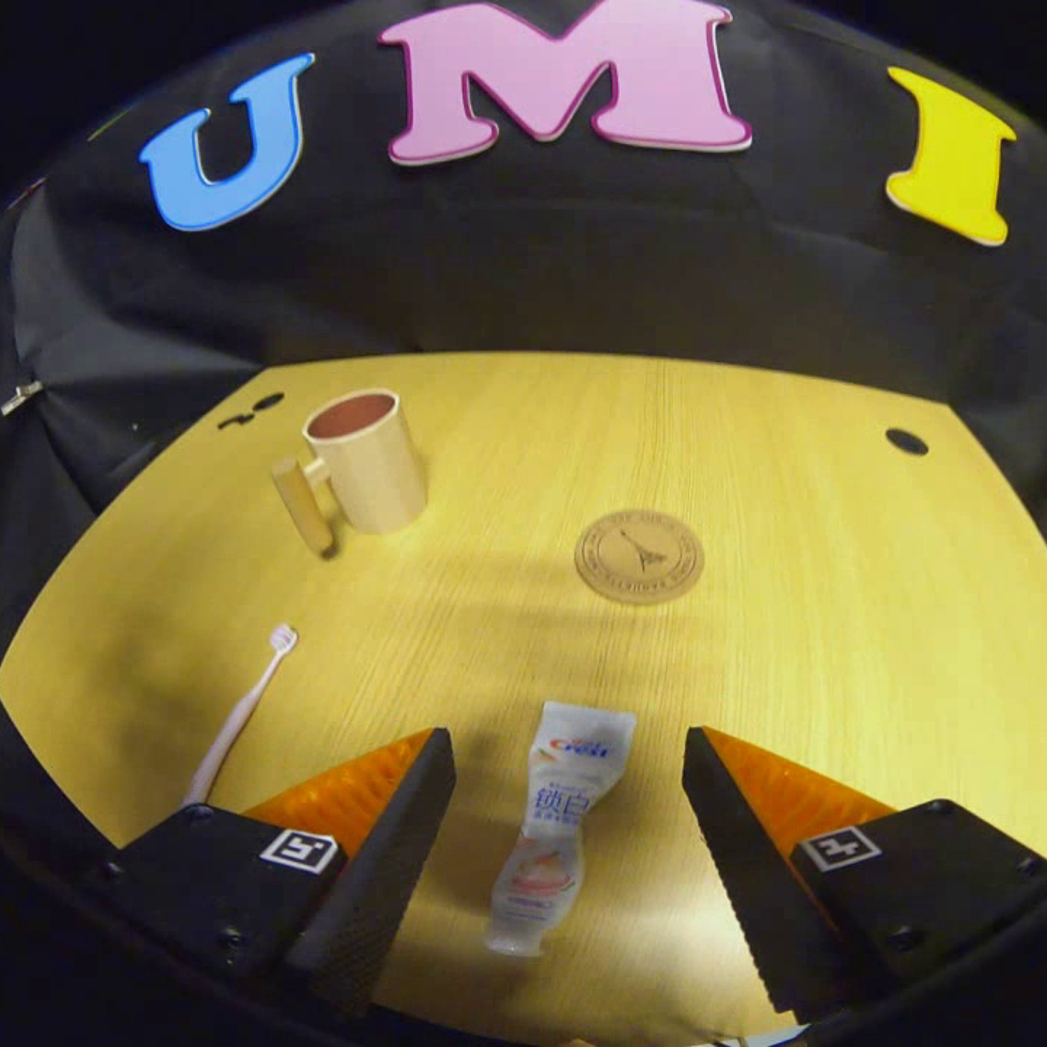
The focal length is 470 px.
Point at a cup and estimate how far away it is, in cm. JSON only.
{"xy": [365, 463], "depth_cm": 30.0}
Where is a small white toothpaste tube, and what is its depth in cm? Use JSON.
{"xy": [585, 736], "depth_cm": 20.6}
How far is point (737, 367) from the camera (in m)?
0.532
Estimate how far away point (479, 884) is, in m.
0.165
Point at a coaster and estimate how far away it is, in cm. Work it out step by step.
Position in the image: (637, 550)
Edge pixels: (576, 557), (703, 557)
Apparent size = 703 − 576 = 127 px
Real size ≈ 8.7 cm
Depth = focal length × real size / apparent size = 470 × 8.7 / 127 = 32.2 cm
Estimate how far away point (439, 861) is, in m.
0.174
